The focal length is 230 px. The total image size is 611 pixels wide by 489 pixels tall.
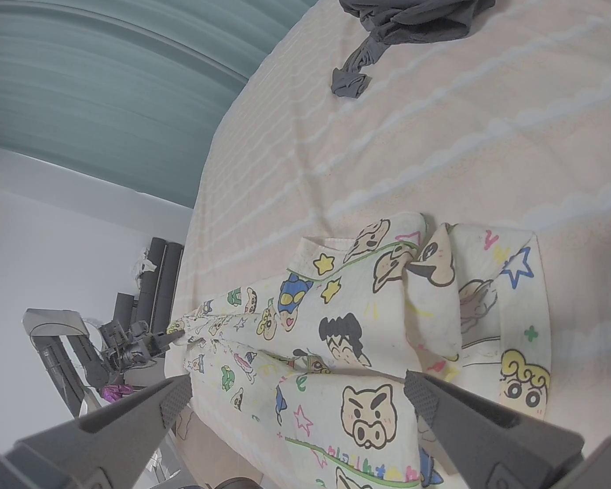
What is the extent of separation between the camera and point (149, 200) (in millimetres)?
2164

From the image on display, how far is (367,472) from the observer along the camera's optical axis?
99 mm

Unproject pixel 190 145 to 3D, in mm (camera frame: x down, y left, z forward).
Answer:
(-854, 955, 1725)

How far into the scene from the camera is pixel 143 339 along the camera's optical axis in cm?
40.8

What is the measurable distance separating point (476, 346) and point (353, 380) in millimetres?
85

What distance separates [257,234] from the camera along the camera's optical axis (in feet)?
1.313

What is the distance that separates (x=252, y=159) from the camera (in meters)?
0.556

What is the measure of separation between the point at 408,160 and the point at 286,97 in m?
0.450

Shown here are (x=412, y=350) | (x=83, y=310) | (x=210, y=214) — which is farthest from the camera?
(x=83, y=310)

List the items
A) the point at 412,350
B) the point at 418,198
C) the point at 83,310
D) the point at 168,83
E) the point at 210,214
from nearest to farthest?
the point at 412,350, the point at 418,198, the point at 210,214, the point at 168,83, the point at 83,310

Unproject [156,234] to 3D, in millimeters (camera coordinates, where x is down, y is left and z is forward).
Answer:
(-127, 1568, 2128)

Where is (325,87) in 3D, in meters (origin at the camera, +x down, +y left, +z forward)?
(-0.281, -0.039, 0.368)

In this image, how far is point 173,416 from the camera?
66mm

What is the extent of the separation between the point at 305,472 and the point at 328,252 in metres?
0.211

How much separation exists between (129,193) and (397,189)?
8.910ft

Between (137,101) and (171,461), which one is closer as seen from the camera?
(171,461)

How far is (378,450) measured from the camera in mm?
100

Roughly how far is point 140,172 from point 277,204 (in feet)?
7.383

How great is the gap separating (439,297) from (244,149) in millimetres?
674

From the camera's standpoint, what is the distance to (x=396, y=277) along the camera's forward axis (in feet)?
0.407

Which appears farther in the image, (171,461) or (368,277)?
(171,461)

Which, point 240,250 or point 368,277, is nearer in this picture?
point 368,277

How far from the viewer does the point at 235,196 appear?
0.569 m
